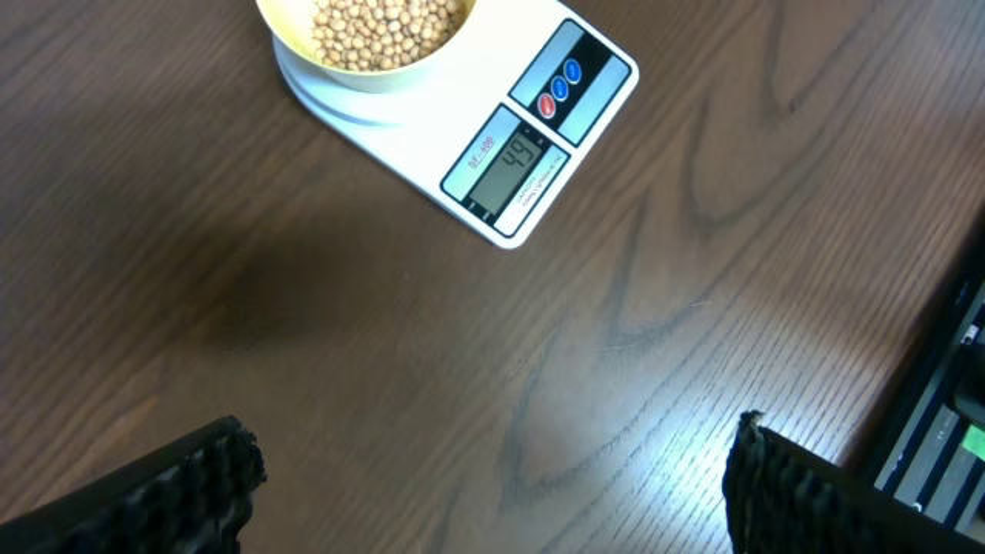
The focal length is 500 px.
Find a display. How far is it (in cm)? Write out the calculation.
Position in the image: (520, 153)
Edges: (482, 205), (530, 141)
Size in the image = √((530 − 482)² + (205 − 141)²) = 80 px
Real size ≈ 5.1 cm
Depth = focal length × real size ÷ size in the image = 500 × 5.1 ÷ 80 = 31.9 cm
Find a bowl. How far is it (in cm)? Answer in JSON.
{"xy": [288, 31], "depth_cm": 26.1}
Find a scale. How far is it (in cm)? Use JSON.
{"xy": [487, 131], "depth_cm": 31.0}
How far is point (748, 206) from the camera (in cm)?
33.3
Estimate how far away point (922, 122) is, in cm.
34.5
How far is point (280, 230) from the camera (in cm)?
32.0
